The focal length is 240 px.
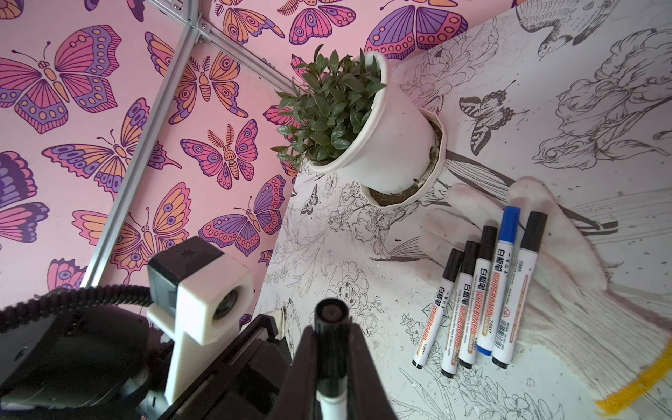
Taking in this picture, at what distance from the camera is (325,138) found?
0.29 meters

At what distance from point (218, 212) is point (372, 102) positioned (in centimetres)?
57.3

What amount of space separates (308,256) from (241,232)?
0.29 metres

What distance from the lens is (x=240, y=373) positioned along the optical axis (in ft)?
0.48

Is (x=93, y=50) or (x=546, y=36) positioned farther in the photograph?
(x=93, y=50)

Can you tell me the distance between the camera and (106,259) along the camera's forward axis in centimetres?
55.6

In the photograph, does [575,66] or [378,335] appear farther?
[378,335]

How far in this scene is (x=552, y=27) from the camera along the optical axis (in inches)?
10.97

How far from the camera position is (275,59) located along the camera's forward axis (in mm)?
668

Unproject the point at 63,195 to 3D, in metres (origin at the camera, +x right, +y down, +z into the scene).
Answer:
(-0.596, -0.021, 0.528)

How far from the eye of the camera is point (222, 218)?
0.71m

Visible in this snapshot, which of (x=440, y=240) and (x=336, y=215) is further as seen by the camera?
(x=336, y=215)

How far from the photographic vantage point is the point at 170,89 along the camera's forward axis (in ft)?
1.92

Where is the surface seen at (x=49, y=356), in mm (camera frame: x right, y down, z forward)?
(-153, 77, 129)

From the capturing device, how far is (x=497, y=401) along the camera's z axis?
0.22 metres

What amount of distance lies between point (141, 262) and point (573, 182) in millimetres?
834

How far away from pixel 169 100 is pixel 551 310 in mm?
773

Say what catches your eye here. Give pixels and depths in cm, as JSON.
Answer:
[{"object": "white glove", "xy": [582, 308], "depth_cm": 19.0}]
